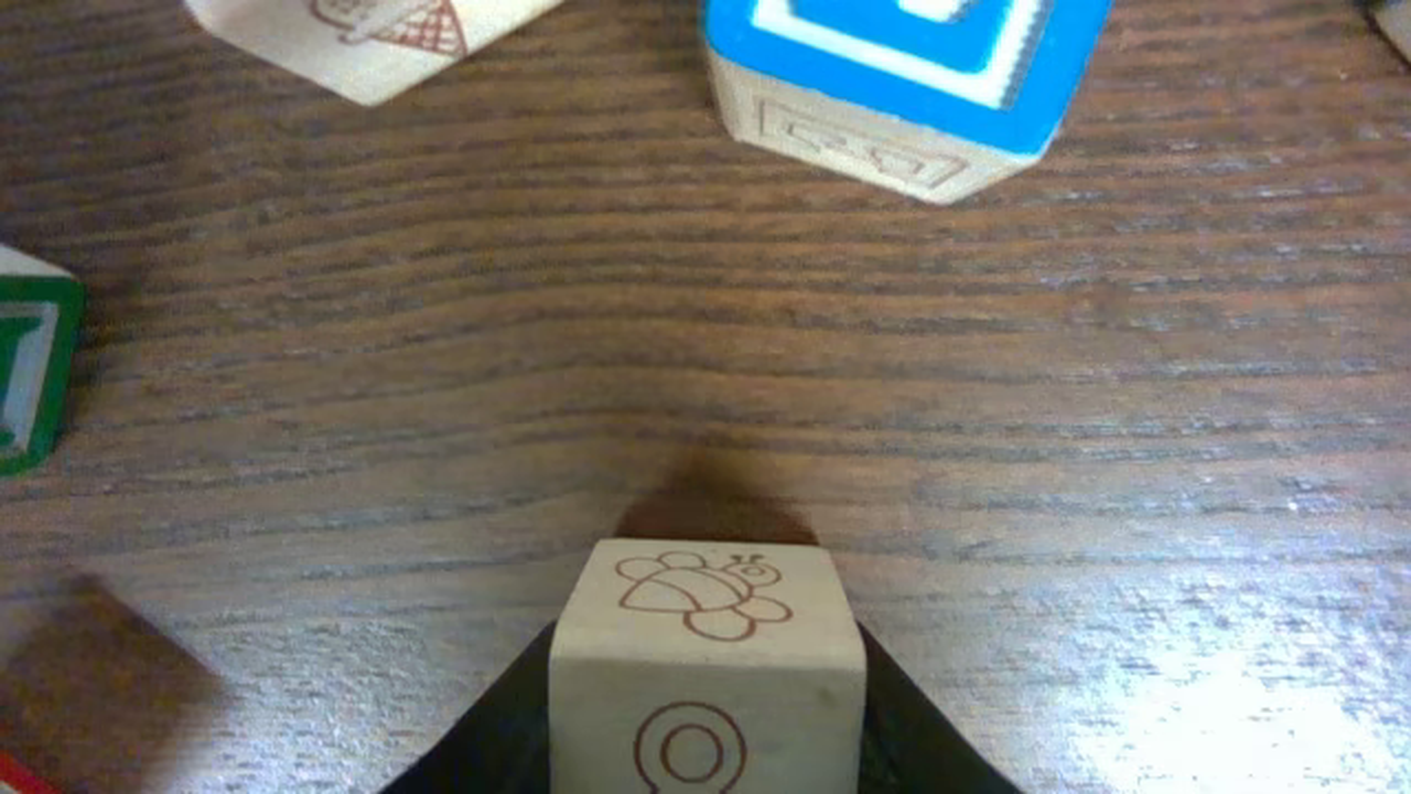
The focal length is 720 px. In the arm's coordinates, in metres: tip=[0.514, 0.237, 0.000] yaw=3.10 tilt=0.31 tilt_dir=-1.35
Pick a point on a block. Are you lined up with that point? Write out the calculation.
Block: at (708, 660)
Spot straight below the gripper: (697, 657)
Offset right in the picture ≈ 0.003 m
Offset up in the picture ≈ 0.013 m
Picture right, in the arm's axes = (cos(yaw), sin(yaw)) = (cos(3.10), sin(3.10)) = (-0.999, 0.042)
Picture up, in the arm's axes = (-sin(yaw), cos(yaw)) = (-0.042, -0.999)
Move = offset right · picture right + offset up · picture up = 0.003 · (-0.999, 0.042) + 0.013 · (-0.042, -0.999) = (-0.004, -0.013) m
Target = tip + move = (0.514, 0.237) + (-0.004, -0.013) = (0.510, 0.224) m
Length of the move = √((-0.004)² + (-0.013)²) = 0.014 m
Lined up (within 0.02 m)? 0.014 < 0.02, so yes
